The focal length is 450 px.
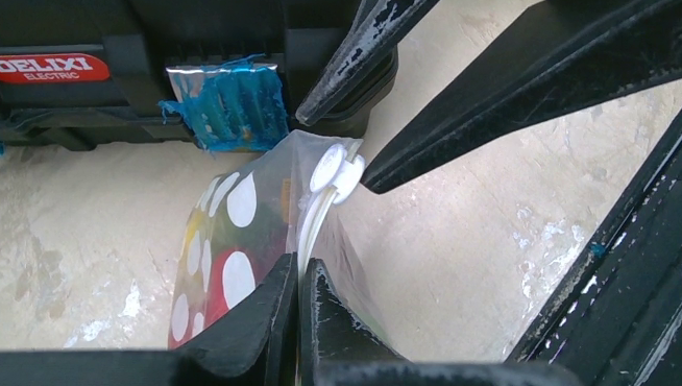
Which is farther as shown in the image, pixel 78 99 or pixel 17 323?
pixel 17 323

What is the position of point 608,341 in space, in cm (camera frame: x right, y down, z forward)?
(19.8, 11.0, 33.9)

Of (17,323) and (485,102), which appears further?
(17,323)

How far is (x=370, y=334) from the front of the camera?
0.09m

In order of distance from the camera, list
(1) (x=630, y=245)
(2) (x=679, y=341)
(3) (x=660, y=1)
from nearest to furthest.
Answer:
(3) (x=660, y=1) < (2) (x=679, y=341) < (1) (x=630, y=245)

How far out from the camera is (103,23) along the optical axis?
23.1 centimetres

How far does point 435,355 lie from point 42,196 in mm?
360

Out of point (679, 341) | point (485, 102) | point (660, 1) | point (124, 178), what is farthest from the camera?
point (124, 178)

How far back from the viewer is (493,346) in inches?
13.54

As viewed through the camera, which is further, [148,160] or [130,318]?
[148,160]

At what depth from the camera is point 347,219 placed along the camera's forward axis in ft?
1.24

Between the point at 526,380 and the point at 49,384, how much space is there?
3.3cm

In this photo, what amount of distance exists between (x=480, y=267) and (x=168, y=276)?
0.828 feet

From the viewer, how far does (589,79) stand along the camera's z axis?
0.292 ft

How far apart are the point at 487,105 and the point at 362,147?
0.30 m

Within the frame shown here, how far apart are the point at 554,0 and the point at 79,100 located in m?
0.28

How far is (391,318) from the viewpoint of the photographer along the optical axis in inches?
13.84

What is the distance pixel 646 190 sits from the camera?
0.38m

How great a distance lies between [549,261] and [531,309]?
1.64 inches

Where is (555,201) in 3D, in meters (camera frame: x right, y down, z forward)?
(0.178, 0.007, 0.379)

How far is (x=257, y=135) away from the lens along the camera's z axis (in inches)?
11.86

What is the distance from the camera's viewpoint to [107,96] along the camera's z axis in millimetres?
283

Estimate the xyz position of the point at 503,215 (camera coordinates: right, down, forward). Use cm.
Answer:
(13.3, 1.8, 37.6)
